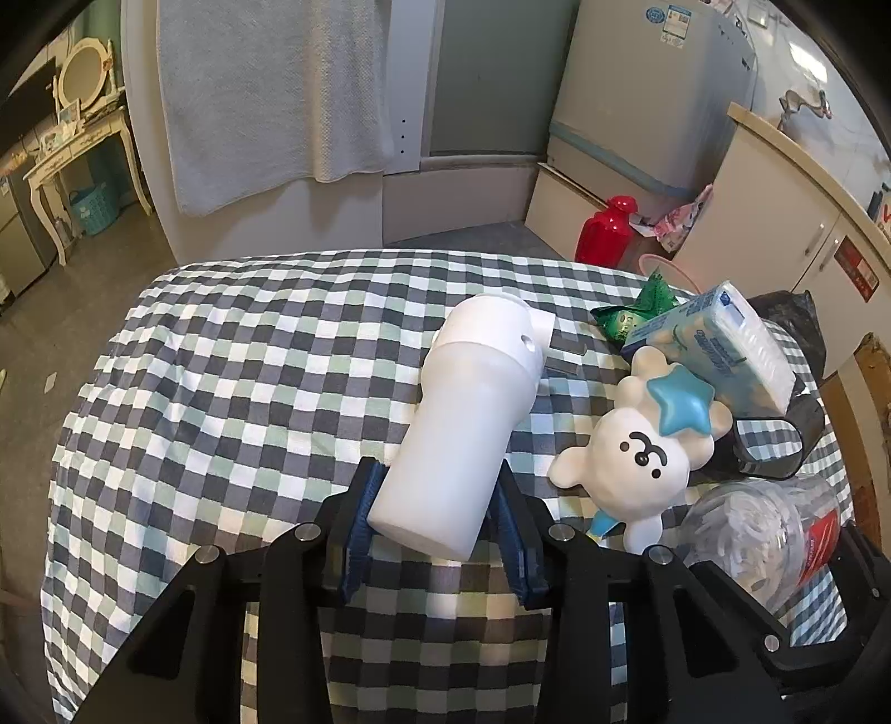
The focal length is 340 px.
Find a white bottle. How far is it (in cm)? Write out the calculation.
Position in the image: (465, 424)
Opposite edges: (418, 405), (509, 440)
Apparent size = √((509 - 418)² + (440 - 405)²) = 97 px
Physical size ≈ 3.1 cm
Depth = focal length · physical size / apparent size = 340 · 3.1 / 97 = 10.9 cm
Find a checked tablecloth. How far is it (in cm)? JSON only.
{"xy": [234, 390], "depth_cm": 13.3}
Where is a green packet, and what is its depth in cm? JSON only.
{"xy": [635, 312], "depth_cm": 15.8}
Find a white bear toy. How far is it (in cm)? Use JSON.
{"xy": [641, 463], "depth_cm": 9.9}
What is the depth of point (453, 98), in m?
0.732
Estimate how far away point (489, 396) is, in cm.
10.5
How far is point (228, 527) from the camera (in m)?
0.101
